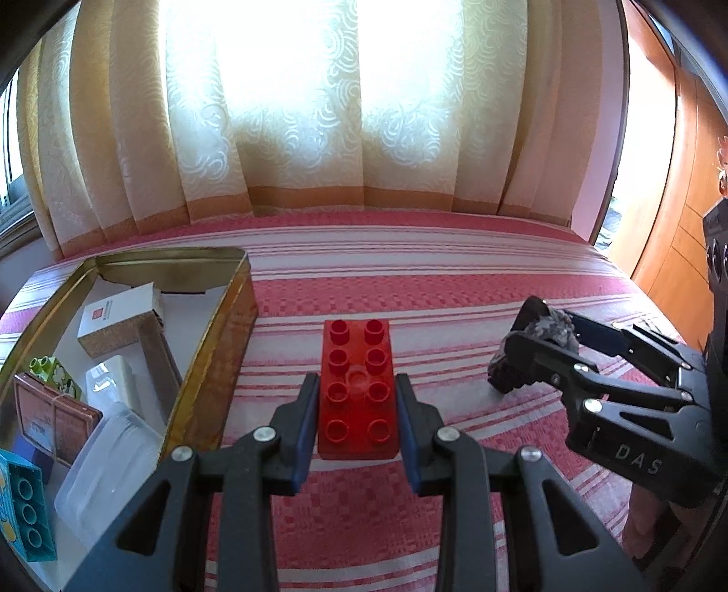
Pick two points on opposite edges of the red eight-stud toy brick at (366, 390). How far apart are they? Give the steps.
Real span ≈ 2.9 cm
Opposite edges: (320, 390), (394, 390)
Span in pixels = 394 − 320 = 74 px
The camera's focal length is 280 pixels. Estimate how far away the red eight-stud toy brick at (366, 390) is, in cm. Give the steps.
Distance = focal length × real span ÷ span in pixels = 280 × 2.9 ÷ 74 = 11.0 cm
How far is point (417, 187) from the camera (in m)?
0.388
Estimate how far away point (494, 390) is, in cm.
17.2
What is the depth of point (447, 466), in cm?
6.8
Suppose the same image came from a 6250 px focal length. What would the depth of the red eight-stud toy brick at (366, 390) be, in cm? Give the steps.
Distance = focal length × real span ÷ span in pixels = 6250 × 2.9 ÷ 74 = 244.9 cm
